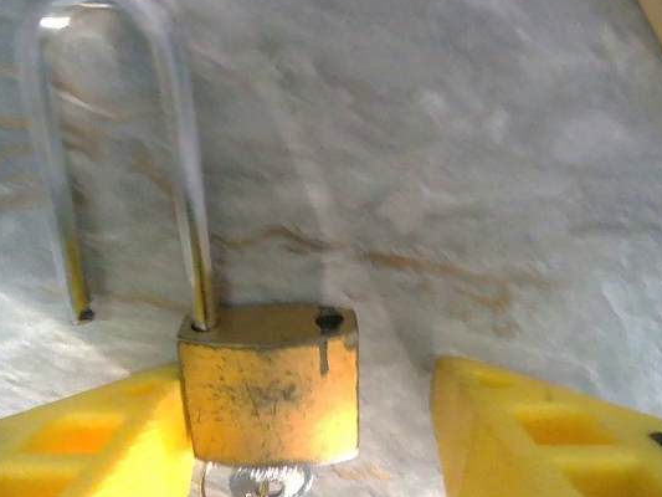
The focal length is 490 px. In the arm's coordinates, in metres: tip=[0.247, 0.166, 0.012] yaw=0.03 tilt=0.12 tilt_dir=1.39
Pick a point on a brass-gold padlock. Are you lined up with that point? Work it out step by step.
Brass-gold padlock: pixel (267, 382)
Spot straight below the gripper: (317, 385)
Gap right in the picture ≈ -0.009 m
Gap up in the picture ≈ 0.011 m
Picture right, in the arm's axes = (cos(yaw), sin(yaw)) = (cos(0.03), sin(0.03)) = (1.000, 0.030)
Picture up, in the arm's axes = (-sin(yaw), cos(yaw)) = (-0.030, 1.000)
Move = gap right · picture right + gap up · picture up = -0.009 · (1.000, 0.030) + 0.011 · (-0.030, 1.000) = (-0.009, 0.011) m
Goal = tip + move = (0.247, 0.166) + (-0.009, 0.011) = (0.238, 0.177) m
Length of the move = √((-0.009)² + 0.011²) = 0.014 m
Lined up (within 0.02 m)? 0.014 < 0.02, so yes
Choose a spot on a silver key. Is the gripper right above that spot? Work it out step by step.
Silver key: pixel (267, 481)
Spot straight below the gripper: (317, 385)
Gap right in the picture ≈ -0.011 m
Gap up in the picture ≈ -0.021 m
Picture right, in the arm's axes = (cos(yaw), sin(yaw)) = (cos(0.03), sin(0.03)) = (1.000, 0.030)
Picture up, in the arm's axes = (-sin(yaw), cos(yaw)) = (-0.030, 1.000)
Move = gap right · picture right + gap up · picture up = -0.011 · (1.000, 0.030) + (-0.021) · (-0.030, 1.000) = (-0.010, -0.021) m
Goal = tip + move = (0.247, 0.166) + (-0.010, -0.021) = (0.237, 0.145) m
Length of the move = √((-0.010)² + (-0.021)²) = 0.023 m
Lined up (within 0.02 m)? 0.023 ≥ 0.02, so no
